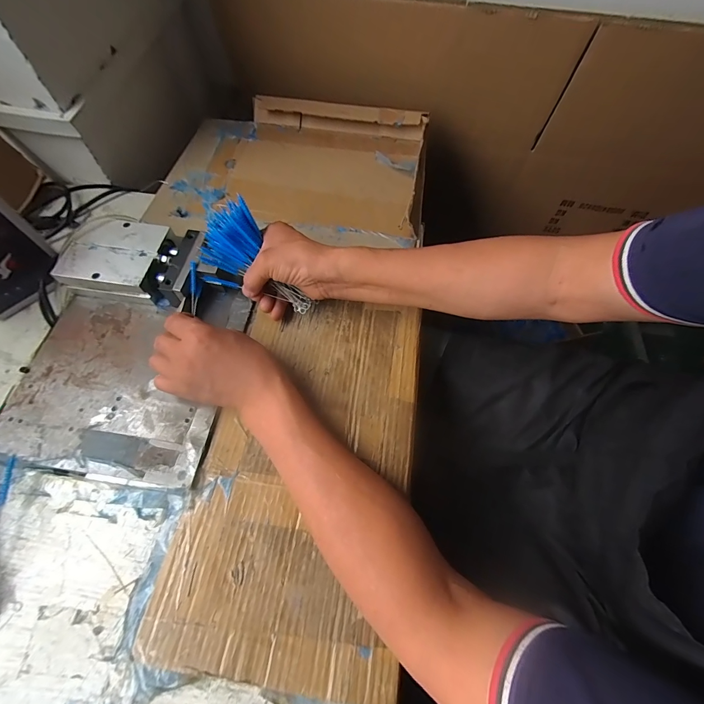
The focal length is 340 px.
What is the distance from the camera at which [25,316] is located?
439mm

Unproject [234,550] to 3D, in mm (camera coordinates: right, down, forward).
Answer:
(-110, 185, 319)

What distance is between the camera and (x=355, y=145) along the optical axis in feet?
1.99

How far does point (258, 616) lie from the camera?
29.7 centimetres

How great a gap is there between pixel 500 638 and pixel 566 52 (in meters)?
0.76

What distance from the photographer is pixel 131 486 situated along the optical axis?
1.119ft

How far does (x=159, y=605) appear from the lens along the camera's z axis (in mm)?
297

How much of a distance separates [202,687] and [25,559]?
20.2cm

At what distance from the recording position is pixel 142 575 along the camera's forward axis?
311mm

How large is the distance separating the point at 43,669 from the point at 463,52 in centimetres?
90.5

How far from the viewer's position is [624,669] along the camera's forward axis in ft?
0.58

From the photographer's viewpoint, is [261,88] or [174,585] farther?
[261,88]

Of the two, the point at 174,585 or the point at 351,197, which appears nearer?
the point at 174,585

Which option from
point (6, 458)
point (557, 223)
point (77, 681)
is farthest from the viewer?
point (557, 223)

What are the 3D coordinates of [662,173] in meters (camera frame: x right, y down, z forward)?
(0.624, -0.359, 0.688)

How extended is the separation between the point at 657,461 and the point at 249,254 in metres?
0.41

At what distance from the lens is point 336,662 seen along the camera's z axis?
0.931 feet

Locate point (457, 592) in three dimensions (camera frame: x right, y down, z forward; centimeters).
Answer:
(7.8, 17.9, 25.4)

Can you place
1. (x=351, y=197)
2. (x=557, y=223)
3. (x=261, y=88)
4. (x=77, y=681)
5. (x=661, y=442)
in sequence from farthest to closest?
(x=557, y=223) → (x=261, y=88) → (x=351, y=197) → (x=77, y=681) → (x=661, y=442)

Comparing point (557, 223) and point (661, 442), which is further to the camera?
point (557, 223)

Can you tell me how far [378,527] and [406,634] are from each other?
6.8 centimetres

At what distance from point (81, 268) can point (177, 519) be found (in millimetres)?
312

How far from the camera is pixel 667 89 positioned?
0.56m
